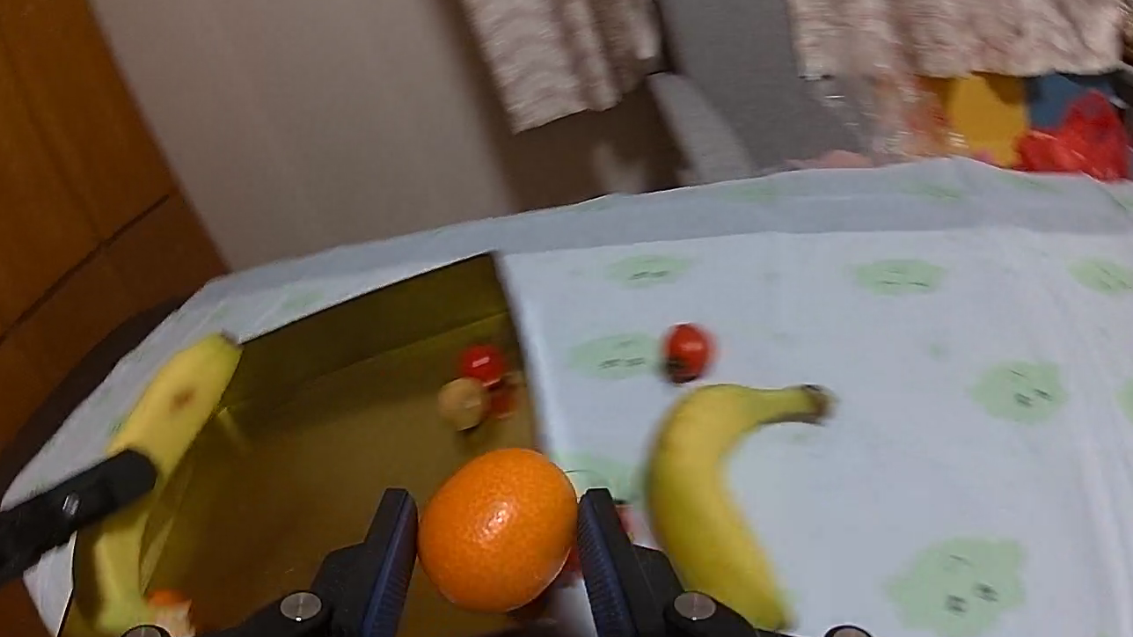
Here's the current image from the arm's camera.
Distance of the small red fruit at pixel (690, 347) from the lens? Tell me briefly.
Answer:
It's roughly 0.269 meters from the lens.
The mandarin at pixel (499, 532) — how wide is it in reality? Tell me briefly.
Answer:
I'd estimate 0.039 meters.
How far back from the lens is the tablecloth at pixel (947, 449)? Tell me briefly.
Answer:
The depth is 0.177 meters.
how far away is the mandarin at pixel (499, 532) from the camera in this shot
Tell me briefly.
Answer:
I'd say 0.108 meters.
